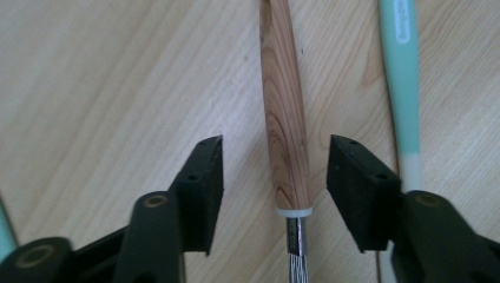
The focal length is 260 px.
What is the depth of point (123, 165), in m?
0.159
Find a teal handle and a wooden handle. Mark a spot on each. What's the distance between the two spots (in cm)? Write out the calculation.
Teal handle: pixel (397, 17), depth ≈ 13.2 cm
Wooden handle: pixel (283, 104), depth ≈ 13.0 cm
Gap in the image plane ≈ 7.5 cm
Depth gap = 13.2 - 13.0 = 0.2 cm
Total distance = √(gap in the image plane² + depth gap²) = √(7.5² + 0.2²) = 7.5 cm
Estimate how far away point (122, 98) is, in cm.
15.7
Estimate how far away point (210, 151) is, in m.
0.090
